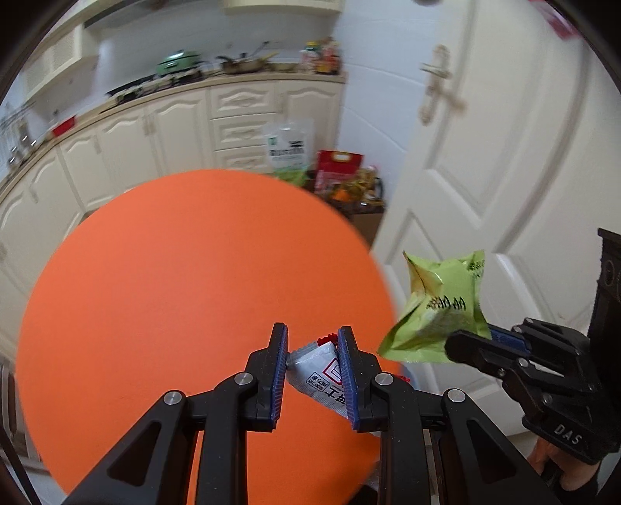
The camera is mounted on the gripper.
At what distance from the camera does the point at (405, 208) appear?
702 millimetres.
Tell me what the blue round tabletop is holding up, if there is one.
The round tabletop is orange, not blue, and nothing is clearly seen resting on it.
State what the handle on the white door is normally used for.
It is used to open and close the door.
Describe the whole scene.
A kitchen with cream cabinets and a stove runs along the back wall, with a white door on the right. A large round orange surface fills the middle of the view. In front, black gripper jaws hold a silvery packet, while another black gripper on the right holds a green snack-like packet.
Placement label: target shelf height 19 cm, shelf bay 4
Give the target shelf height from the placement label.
19 cm
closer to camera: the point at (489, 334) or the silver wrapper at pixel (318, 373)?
The silver wrapper at pixel (318, 373).
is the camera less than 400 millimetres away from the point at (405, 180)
No.
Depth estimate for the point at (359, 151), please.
1309 millimetres.
